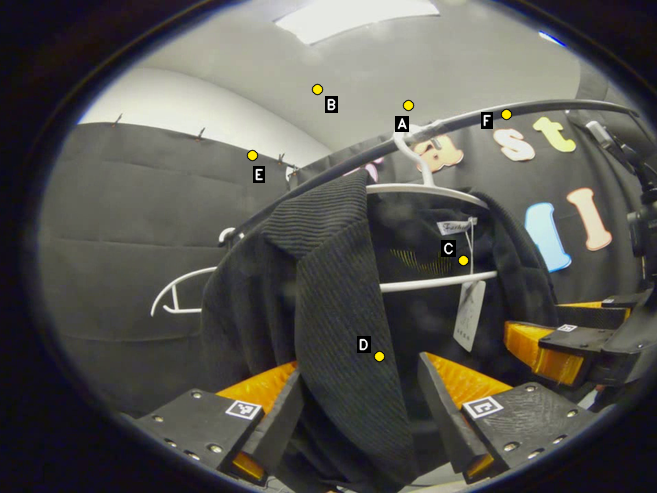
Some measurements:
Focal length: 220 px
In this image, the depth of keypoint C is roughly 197 millimeters.
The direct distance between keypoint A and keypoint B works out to 1082 millimeters.
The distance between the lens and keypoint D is 100 millimeters.
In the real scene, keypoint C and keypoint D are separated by 159 millimeters, point to point.
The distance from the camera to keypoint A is 1962 millimeters.
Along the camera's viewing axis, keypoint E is 1283 millimeters out.
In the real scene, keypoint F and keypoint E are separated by 1437 millimeters, point to point.
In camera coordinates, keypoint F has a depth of 141 millimeters.
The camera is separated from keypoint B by 1847 millimeters.
